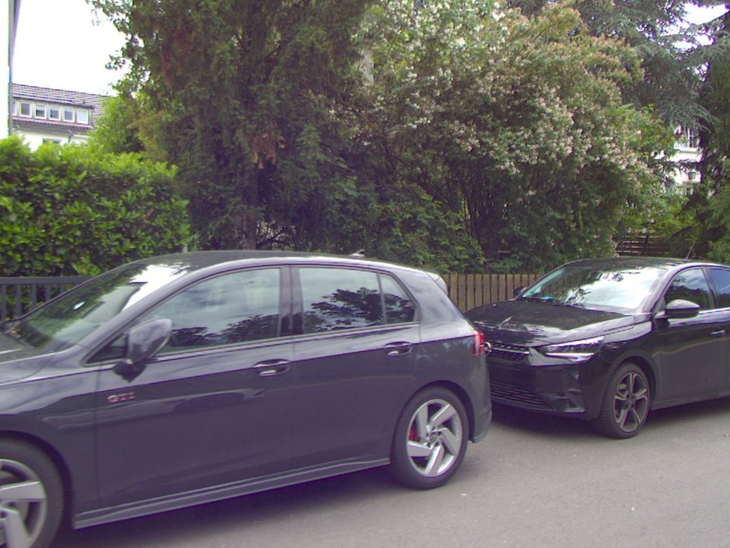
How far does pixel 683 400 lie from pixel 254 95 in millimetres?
5598

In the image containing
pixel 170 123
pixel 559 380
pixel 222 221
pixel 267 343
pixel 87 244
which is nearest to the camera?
pixel 267 343

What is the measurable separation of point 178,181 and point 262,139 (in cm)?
168

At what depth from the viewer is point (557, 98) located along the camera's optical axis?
32.9 ft

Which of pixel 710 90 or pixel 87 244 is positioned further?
pixel 710 90

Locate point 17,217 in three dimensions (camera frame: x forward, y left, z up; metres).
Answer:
(5.96, 3.30, 0.51)

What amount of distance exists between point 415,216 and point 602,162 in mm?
3555

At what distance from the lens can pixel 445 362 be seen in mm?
4512

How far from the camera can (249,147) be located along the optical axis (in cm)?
692

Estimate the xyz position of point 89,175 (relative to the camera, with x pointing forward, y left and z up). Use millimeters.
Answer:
(6409, 2789, 953)

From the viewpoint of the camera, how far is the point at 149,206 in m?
6.83

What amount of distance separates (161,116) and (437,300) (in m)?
4.94

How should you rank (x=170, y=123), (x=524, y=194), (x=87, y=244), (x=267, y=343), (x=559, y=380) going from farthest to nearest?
1. (x=524, y=194)
2. (x=170, y=123)
3. (x=87, y=244)
4. (x=559, y=380)
5. (x=267, y=343)

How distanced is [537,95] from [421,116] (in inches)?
87.6

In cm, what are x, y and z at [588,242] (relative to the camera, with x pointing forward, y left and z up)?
(1115, -354, 49)

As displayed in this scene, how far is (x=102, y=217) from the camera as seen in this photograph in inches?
260

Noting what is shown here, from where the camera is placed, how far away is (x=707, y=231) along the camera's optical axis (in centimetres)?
2155

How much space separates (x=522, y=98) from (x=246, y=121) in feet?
14.5

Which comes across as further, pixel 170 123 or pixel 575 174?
pixel 575 174

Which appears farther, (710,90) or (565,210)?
(710,90)

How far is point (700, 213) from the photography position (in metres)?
21.5

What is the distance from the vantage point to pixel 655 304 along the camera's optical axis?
6194 millimetres

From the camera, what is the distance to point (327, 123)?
778 cm
